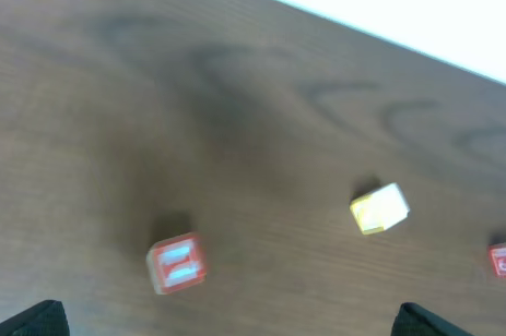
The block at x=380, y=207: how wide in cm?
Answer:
4.5 cm.
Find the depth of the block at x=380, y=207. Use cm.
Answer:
30.3 cm.
